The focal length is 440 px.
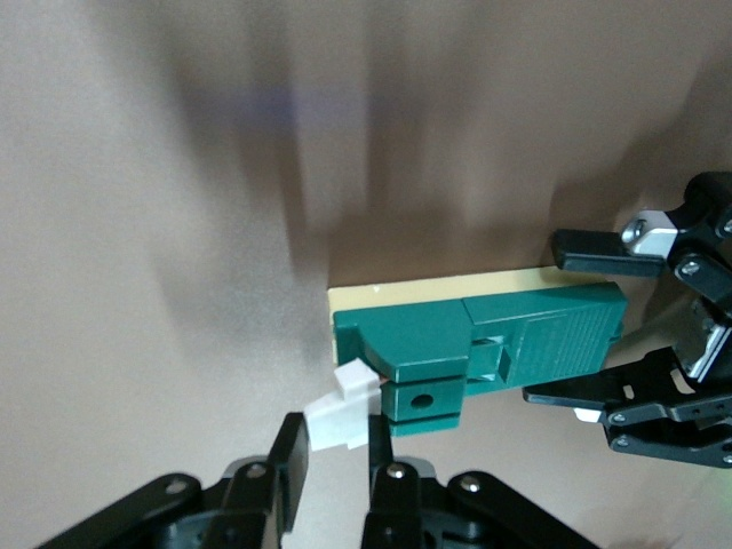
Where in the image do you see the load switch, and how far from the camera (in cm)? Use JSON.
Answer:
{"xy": [503, 343], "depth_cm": 17.9}

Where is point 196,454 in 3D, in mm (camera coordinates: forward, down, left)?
(231, 94, 91)

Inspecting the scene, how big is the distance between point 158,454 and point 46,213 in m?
0.14

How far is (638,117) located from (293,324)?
158 mm

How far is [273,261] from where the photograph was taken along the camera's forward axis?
0.567 feet

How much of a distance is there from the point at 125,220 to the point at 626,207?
0.20m

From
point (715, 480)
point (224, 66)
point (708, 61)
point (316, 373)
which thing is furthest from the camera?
point (715, 480)

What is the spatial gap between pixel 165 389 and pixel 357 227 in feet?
0.39

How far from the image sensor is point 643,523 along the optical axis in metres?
0.38

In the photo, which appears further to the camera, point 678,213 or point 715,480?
point 715,480

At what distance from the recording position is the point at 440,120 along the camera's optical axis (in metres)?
0.15

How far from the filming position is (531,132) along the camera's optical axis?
16.0 cm

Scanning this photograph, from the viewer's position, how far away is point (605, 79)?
153mm

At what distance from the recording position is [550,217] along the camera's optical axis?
18.2 cm

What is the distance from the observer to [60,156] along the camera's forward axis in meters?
0.14

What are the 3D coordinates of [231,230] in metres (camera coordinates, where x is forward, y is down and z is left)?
(0.163, -0.017, 0.051)

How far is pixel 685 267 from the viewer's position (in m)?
0.16
